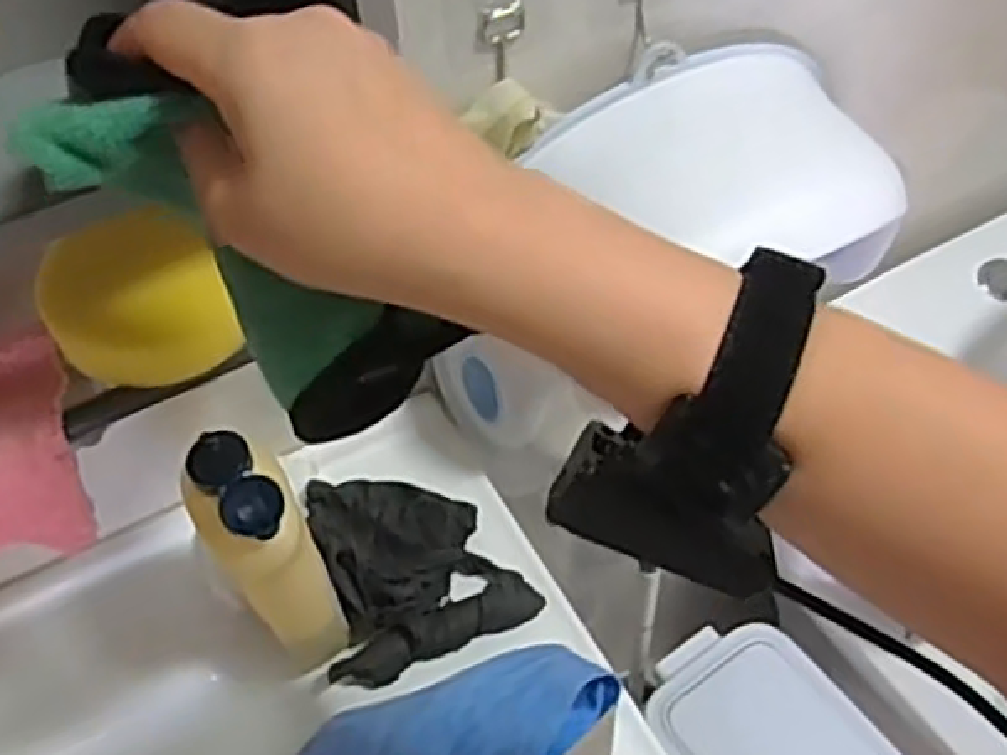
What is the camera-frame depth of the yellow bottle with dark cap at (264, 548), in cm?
60.6
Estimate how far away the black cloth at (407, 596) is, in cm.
69.4
